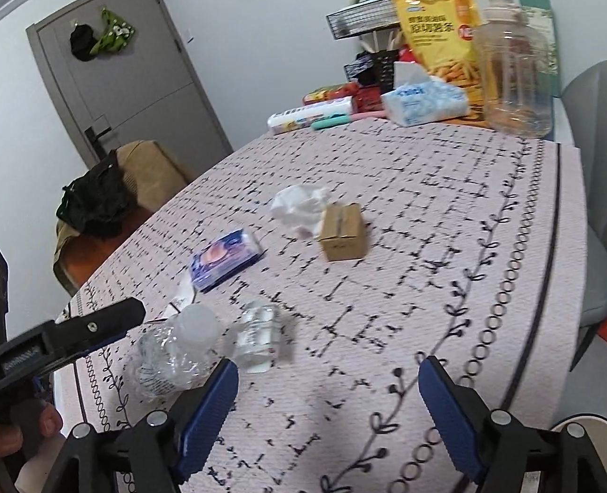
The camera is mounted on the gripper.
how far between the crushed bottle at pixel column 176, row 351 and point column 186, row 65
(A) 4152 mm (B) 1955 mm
(B)
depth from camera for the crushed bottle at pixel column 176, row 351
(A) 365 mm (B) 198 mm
(B)
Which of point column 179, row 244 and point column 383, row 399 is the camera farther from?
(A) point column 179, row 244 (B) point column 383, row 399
(A)
